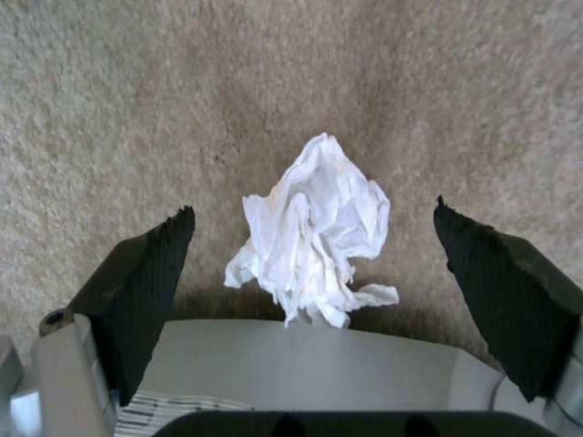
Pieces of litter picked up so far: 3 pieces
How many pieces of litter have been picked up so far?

3 pieces

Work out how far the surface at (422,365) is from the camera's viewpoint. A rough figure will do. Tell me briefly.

From the viewpoint of this photo, the surface at (422,365) is 6 in away.

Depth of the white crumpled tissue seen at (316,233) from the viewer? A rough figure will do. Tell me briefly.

The range from the camera to the white crumpled tissue seen at (316,233) is 6 in.

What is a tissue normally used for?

It is normally used for wiping or blowing the nose.

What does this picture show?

A crumpled white tissue lies on a beige-grey carpet between the two black fingers of a grey gripper.

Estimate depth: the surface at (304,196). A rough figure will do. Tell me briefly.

Seen from the camera, the surface at (304,196) lies at a depth of 6 in.

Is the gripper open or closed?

The gripper is open.

